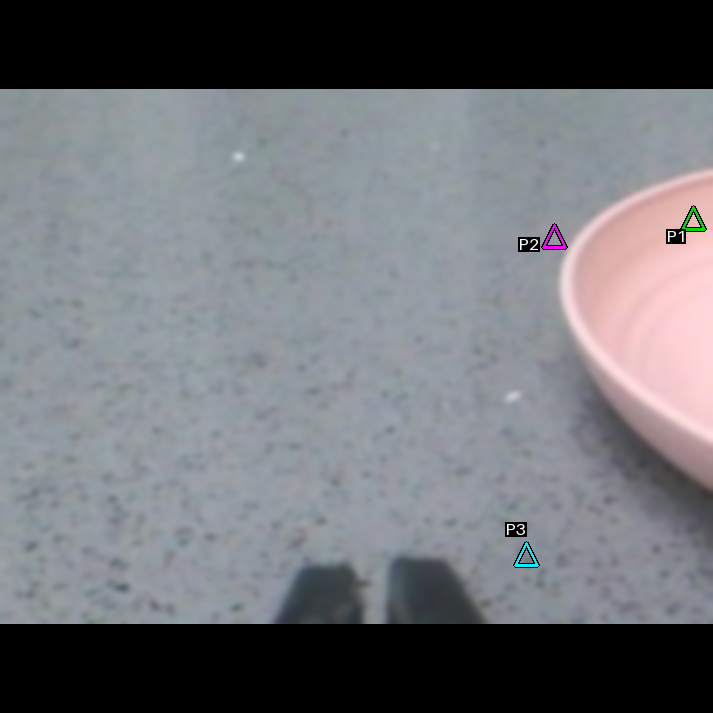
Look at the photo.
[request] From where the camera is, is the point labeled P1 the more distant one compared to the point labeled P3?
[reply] Yes
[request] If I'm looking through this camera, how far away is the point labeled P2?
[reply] Looks like 39.0 cm.
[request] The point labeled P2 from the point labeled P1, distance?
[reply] roughly 5.4 cm
